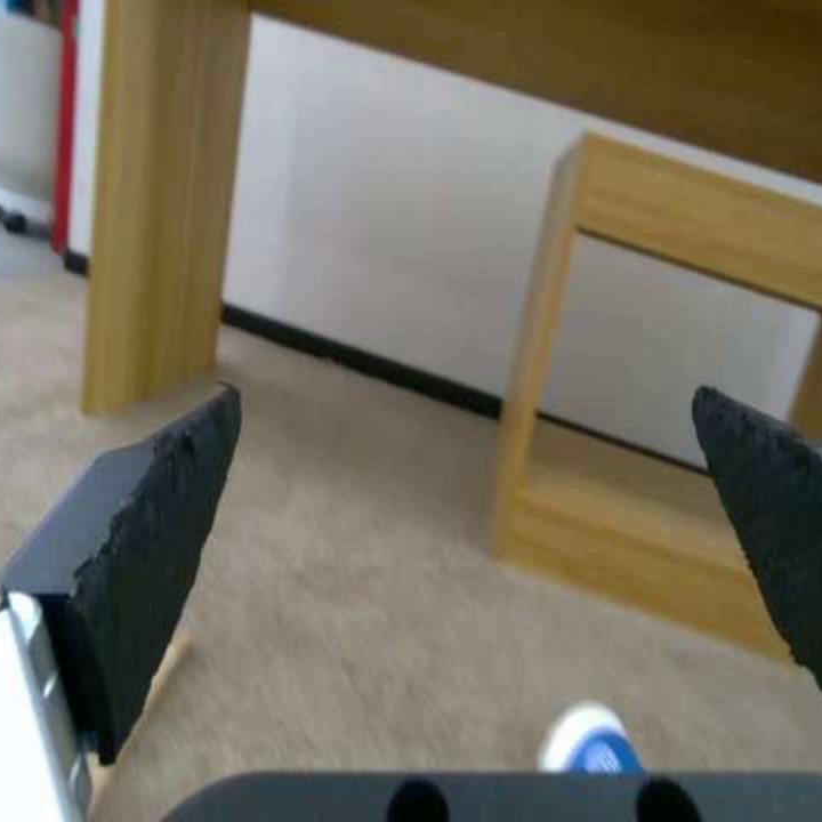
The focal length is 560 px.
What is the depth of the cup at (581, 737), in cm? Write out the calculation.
Actual size: about 7.7 cm
Opposite edges: (545, 737), (628, 737)
Apparent size = 628 - 545 = 83 px
Distance = focal length * actual size / apparent size = 560 * 7.7 / 83 = 52.0 cm
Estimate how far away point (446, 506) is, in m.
0.993
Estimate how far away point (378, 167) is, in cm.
146.4
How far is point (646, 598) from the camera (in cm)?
85.8
